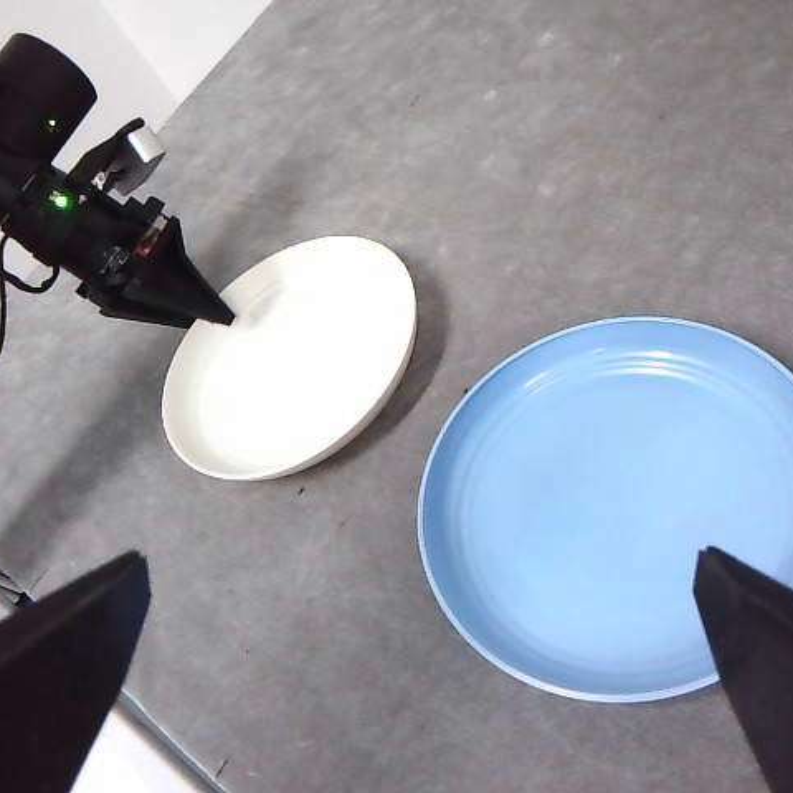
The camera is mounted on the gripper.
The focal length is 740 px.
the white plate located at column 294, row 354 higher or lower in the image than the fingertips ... Higher.
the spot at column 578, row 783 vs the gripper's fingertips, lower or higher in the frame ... Lower.
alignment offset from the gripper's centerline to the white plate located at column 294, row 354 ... Left 4 inches and down 4 inches.
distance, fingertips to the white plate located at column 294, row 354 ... 17 inches.
